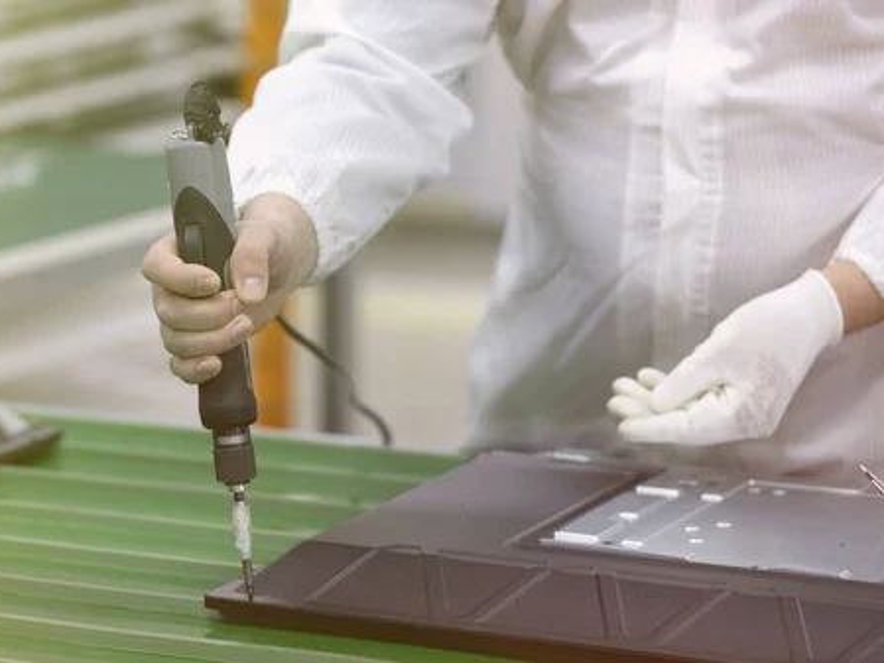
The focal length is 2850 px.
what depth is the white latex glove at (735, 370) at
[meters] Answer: 1.88 metres
